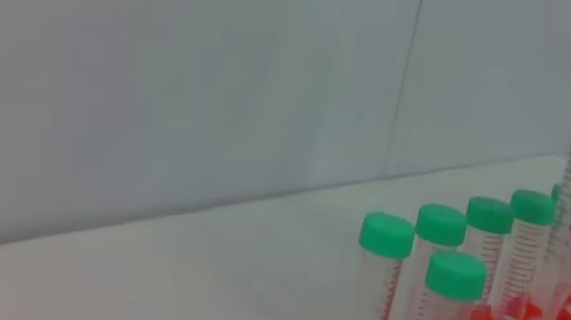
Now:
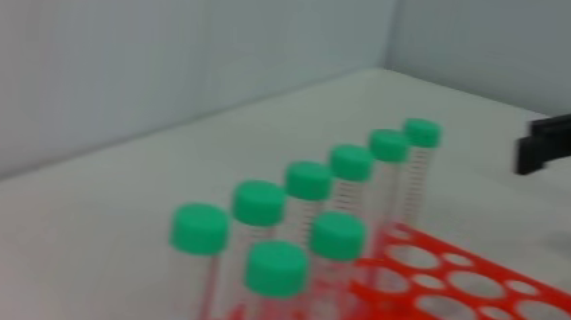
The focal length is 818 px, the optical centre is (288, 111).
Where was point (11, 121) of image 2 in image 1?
[220, 159]
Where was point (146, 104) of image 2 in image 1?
[337, 159]
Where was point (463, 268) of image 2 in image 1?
out of view
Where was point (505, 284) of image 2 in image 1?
out of view
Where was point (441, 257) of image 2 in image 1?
out of view
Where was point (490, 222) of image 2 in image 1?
out of view
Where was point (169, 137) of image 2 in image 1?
[355, 193]
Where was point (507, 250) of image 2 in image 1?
out of view
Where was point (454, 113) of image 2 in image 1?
out of view
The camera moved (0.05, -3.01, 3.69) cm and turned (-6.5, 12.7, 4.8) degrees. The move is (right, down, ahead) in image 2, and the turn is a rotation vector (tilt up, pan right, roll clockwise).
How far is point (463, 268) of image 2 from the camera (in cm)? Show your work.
Same point in image 1: out of view, so can't triangulate
Depth by eye ≈ 42.7 cm
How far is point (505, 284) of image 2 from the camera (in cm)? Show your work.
Same point in image 1: out of view, so can't triangulate
Depth by eye ≈ 42.1 cm
